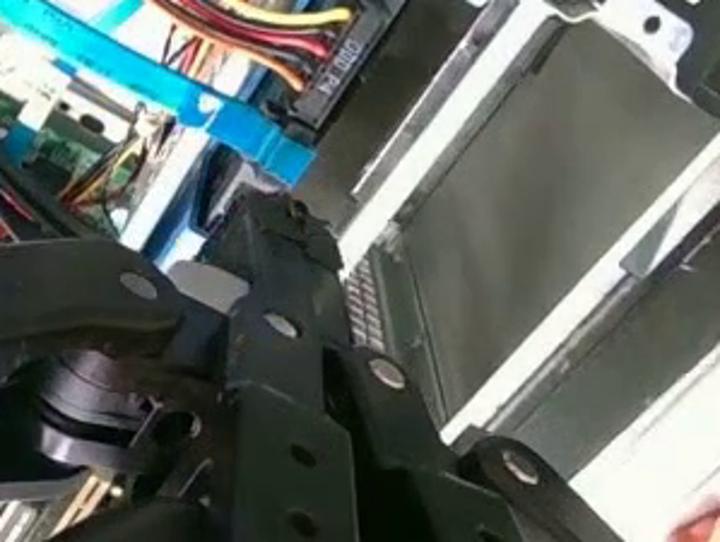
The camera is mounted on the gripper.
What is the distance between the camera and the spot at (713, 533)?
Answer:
approx. 43.3 cm
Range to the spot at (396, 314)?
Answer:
approx. 31.4 cm
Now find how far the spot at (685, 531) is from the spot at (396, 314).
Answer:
approx. 22.0 cm
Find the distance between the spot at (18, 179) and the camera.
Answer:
approx. 27.0 cm
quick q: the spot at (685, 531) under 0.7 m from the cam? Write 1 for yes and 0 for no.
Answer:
1
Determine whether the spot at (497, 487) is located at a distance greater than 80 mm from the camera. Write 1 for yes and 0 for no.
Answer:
1
